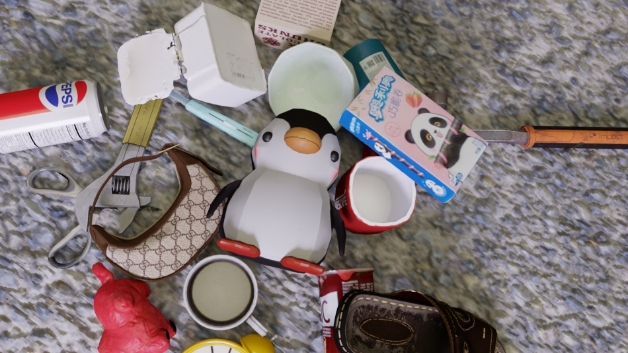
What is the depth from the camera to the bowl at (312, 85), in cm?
75.9
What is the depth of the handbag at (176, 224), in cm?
71.9
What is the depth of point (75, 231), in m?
0.738
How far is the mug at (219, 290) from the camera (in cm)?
71.4
